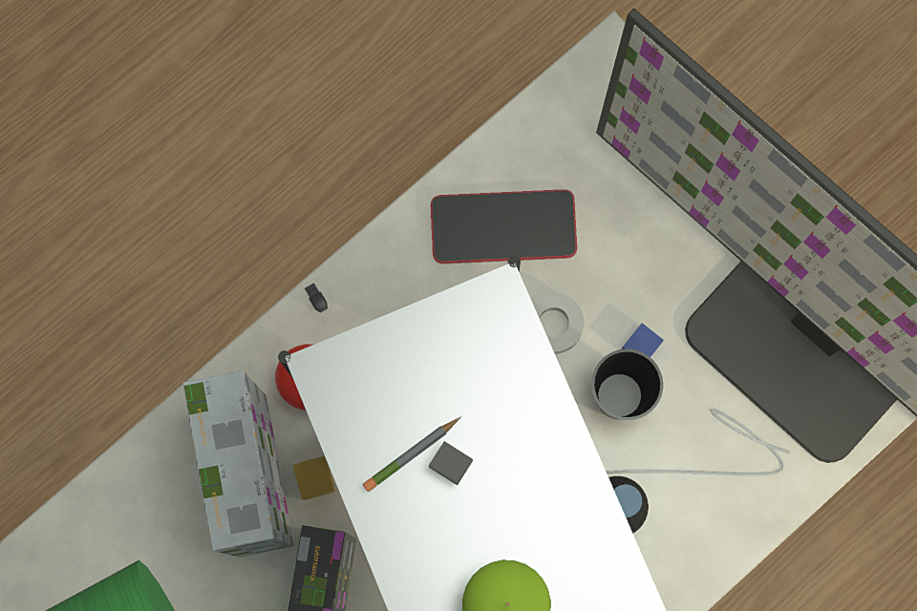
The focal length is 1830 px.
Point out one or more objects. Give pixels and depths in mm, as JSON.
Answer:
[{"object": "pencil", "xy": [409, 455], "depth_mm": 1384}, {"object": "block", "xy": [644, 341], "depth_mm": 1931}]

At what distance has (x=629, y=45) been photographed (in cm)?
156.8

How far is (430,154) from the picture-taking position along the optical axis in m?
2.808

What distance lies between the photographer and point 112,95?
2826mm

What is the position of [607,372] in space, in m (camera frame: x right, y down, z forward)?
(0.156, 0.071, 1.913)

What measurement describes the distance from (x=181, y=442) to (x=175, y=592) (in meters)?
0.157

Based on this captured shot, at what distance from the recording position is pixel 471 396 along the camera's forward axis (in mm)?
1399

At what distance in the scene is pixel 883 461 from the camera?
272.6 centimetres

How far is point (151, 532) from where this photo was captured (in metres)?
1.920

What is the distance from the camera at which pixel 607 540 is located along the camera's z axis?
1.380 meters

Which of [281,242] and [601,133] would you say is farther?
[281,242]

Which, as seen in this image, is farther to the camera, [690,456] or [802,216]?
[690,456]

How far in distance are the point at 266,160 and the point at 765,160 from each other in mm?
1386

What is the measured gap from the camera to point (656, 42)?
4.950 feet

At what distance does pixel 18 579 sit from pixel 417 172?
1.092 metres

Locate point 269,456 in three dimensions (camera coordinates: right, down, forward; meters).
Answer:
(-0.190, 0.152, 1.840)

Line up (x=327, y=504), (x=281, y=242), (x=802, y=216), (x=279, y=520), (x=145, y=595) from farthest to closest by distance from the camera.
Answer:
1. (x=281, y=242)
2. (x=327, y=504)
3. (x=279, y=520)
4. (x=802, y=216)
5. (x=145, y=595)

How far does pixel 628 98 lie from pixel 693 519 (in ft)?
1.580
